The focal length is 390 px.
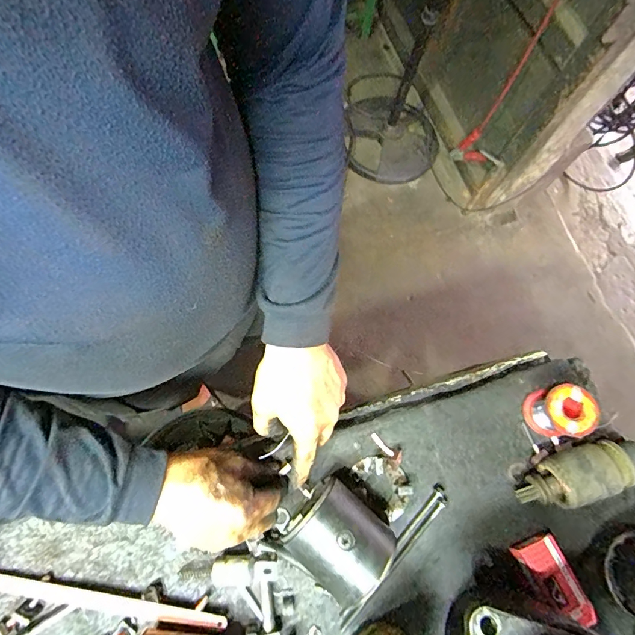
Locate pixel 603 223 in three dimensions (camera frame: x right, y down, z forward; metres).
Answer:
(1.126, -0.372, 1.584)

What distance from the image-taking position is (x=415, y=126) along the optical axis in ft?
4.573

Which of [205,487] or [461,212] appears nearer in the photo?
[205,487]

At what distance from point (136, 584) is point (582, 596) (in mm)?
438

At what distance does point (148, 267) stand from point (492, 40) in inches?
48.17

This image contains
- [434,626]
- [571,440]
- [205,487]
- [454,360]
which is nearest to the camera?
[205,487]

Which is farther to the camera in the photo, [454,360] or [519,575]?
[454,360]

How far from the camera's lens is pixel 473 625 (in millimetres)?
303

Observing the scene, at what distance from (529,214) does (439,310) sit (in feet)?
1.496

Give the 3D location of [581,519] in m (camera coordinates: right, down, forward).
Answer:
(0.278, 0.212, 0.426)

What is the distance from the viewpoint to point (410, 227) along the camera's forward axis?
1.370 meters

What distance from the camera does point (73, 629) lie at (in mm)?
377

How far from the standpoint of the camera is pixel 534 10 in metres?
0.902

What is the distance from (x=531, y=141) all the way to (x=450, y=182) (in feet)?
1.079

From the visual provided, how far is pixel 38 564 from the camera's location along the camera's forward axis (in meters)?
0.388

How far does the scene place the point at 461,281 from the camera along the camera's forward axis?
4.422ft

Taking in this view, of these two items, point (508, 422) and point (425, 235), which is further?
point (425, 235)

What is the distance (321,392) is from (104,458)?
19.3cm

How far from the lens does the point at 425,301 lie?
132.2 centimetres

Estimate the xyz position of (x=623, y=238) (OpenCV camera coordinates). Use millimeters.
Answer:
(1189, -310, 1565)

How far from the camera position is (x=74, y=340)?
23.4 cm

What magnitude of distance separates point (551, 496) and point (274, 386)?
0.312 m

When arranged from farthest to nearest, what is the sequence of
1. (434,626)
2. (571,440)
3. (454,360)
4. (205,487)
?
(454,360)
(571,440)
(434,626)
(205,487)
